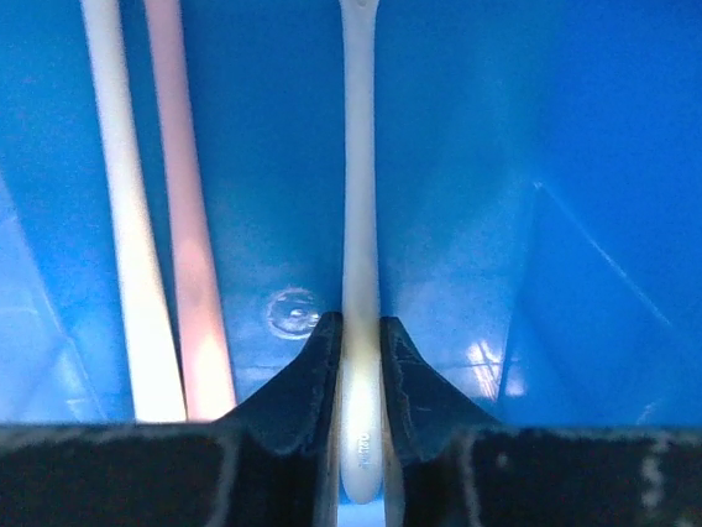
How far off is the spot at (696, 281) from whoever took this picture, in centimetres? approximately 8.8 centimetres
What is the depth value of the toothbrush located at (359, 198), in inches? approximately 5.1 inches
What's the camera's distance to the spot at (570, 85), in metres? approximately 0.115 metres
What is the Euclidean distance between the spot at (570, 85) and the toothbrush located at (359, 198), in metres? approximately 0.054 metres
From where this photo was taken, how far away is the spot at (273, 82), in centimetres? approximately 11.5 centimetres
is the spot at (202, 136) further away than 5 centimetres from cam yes
